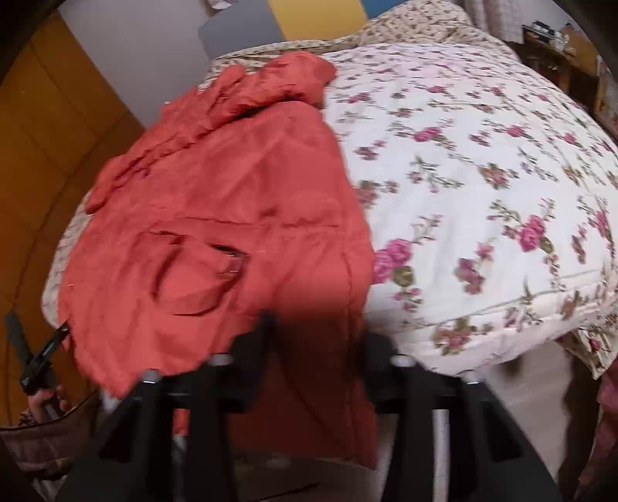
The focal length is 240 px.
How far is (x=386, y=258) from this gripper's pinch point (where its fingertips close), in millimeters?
57

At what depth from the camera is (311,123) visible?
0.581 ft

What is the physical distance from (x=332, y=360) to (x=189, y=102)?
50.8 cm

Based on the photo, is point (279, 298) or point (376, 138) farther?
point (376, 138)

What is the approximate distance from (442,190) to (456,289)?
0.070 meters

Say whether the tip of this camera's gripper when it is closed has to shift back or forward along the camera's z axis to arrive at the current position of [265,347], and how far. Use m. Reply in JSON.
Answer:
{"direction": "back", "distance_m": 0.033}

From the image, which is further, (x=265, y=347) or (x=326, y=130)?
(x=326, y=130)

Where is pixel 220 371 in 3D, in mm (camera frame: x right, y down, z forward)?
(-31, 40, 72)

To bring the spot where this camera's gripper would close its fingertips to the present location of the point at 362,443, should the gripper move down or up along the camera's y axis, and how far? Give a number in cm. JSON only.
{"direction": "down", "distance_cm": 5.3}

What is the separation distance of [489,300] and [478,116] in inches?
7.64

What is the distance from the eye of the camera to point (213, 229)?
159 mm

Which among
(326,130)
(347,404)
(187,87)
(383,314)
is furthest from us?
(187,87)

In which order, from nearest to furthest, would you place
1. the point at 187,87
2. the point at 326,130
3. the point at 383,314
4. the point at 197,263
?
the point at 383,314, the point at 197,263, the point at 326,130, the point at 187,87

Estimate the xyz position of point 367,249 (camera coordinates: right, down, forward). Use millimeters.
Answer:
(33, -5, 132)

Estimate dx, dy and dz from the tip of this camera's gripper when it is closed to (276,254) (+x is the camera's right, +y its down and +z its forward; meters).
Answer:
(-0.020, -0.039, 0.010)

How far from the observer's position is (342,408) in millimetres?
94

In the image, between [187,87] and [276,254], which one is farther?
[187,87]

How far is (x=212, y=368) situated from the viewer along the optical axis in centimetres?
7.3

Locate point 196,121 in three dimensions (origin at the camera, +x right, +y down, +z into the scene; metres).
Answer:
(-0.152, -0.185, 0.255)

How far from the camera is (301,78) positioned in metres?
0.222

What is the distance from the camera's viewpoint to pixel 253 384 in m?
0.071

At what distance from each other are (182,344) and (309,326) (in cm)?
9.1

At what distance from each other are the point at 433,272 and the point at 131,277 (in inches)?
9.07

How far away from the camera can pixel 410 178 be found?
0.150 metres

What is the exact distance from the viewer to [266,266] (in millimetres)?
137

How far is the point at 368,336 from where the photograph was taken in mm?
96

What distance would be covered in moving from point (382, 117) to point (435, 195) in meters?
0.119
